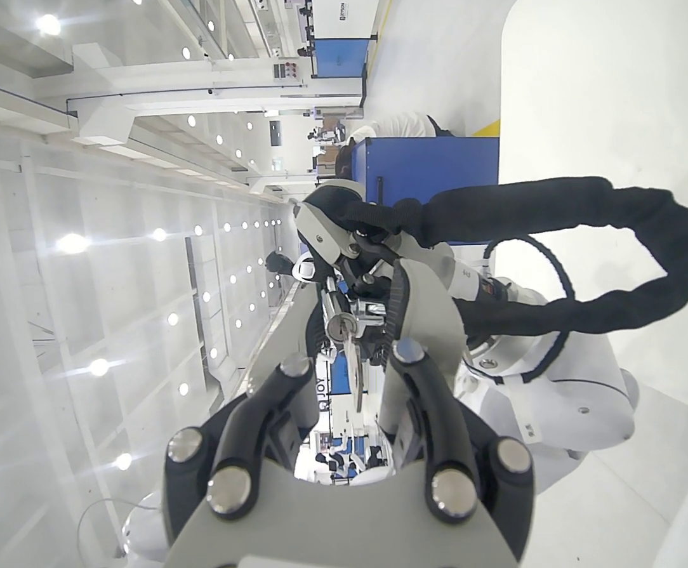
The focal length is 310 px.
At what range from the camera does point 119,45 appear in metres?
4.519

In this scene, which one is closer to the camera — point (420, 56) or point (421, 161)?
point (421, 161)

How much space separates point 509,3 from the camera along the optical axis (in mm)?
1475

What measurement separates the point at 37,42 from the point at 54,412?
4.997 meters

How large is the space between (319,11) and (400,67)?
1.221 metres

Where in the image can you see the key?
[355, 376]

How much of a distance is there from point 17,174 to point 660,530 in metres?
6.533

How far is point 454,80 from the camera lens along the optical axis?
84.66 inches

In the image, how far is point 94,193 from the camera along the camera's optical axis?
474.1 cm

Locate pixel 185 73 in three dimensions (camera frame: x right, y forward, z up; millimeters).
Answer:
(-2381, 4454, 3202)

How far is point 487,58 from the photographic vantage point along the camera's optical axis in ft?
5.699

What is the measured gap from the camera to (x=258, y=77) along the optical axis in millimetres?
4588

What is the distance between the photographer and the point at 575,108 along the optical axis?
0.425 meters

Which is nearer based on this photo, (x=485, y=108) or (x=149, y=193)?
(x=485, y=108)

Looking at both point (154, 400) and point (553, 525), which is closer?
point (553, 525)

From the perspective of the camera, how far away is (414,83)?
3.041 metres

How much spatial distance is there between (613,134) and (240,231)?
8.083 m

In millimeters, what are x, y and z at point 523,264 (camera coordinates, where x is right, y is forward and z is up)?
(325, 556, 34)
